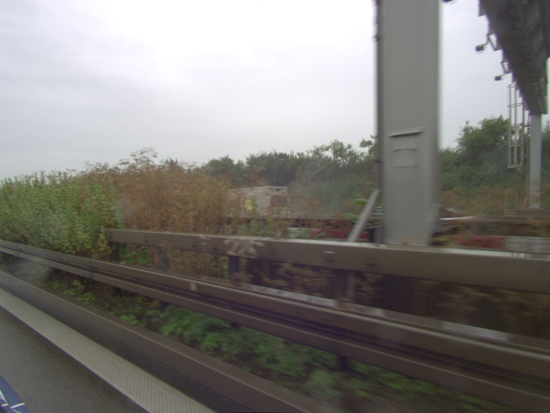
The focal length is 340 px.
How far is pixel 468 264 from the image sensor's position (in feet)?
6.57

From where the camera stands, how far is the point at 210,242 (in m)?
6.16

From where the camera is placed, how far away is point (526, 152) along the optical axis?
23.4 metres

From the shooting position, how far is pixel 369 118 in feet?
13.0

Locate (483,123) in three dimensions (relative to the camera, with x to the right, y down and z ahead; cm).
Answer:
(1449, -566, 2452)

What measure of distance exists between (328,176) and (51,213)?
28.5 m

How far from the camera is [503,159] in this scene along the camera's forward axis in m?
24.3

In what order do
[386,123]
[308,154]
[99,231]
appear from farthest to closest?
[308,154], [99,231], [386,123]

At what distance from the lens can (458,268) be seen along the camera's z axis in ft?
6.76

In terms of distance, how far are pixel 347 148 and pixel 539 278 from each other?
3079cm

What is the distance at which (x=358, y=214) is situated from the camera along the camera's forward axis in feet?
16.5

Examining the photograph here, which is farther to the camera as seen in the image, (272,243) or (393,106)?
(272,243)

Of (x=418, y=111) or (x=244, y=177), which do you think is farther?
(x=244, y=177)

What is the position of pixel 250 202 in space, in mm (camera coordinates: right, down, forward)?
(-420, -66, 5744)

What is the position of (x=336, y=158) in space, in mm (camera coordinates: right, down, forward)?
(5766, -4448, 32656)

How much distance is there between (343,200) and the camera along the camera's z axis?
5.41m

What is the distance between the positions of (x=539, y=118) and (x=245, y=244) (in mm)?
20438

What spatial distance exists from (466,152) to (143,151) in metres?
26.5

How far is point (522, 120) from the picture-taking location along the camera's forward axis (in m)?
20.0

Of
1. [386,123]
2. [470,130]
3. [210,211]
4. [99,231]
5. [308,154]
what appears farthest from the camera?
[308,154]

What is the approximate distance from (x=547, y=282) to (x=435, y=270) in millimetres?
535

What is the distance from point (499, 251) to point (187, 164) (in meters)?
4.31

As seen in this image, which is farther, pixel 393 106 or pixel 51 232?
pixel 51 232
